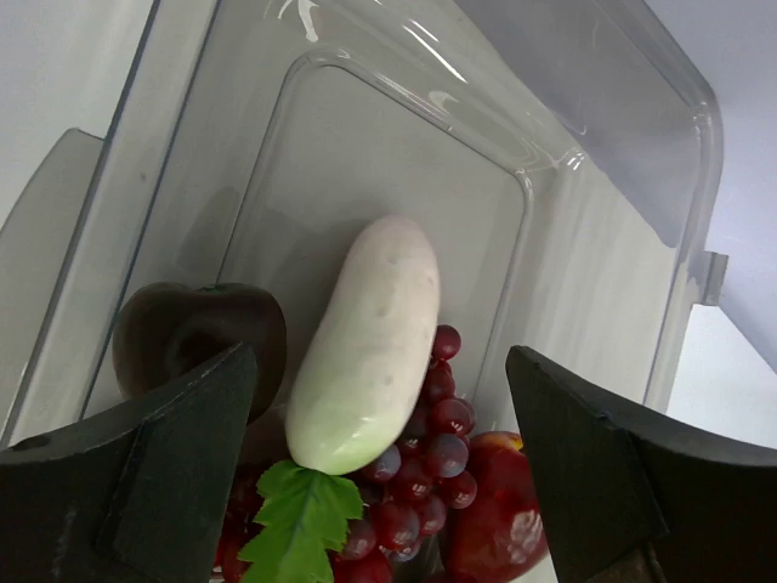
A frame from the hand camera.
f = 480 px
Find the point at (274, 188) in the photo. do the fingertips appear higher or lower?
lower

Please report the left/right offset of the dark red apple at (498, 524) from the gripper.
right 2.4 inches

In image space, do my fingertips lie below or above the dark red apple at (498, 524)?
above

